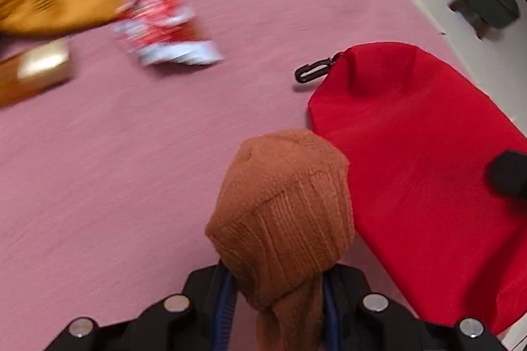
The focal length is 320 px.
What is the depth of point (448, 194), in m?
0.13
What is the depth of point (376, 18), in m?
0.31
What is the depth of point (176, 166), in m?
0.21
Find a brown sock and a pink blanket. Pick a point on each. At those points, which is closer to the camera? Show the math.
Brown sock: pixel (279, 227), depth ≈ 9.1 cm
Pink blanket: pixel (41, 213), depth ≈ 17.4 cm
Comparison: 9.1 < 17.4
Closer to the camera: brown sock
